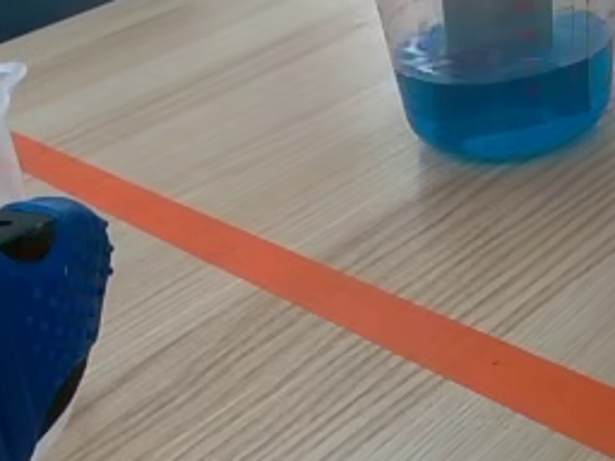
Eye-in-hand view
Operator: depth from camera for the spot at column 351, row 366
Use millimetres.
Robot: About 251 mm.
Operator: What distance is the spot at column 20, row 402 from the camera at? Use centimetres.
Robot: About 10.1 cm.
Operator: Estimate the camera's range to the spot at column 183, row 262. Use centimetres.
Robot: About 31.9 cm.
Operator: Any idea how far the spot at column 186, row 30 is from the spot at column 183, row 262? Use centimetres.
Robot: About 29.0 cm.
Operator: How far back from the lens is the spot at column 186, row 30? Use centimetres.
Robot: About 57.6 cm.
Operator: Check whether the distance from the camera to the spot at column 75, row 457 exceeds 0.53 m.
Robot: No.
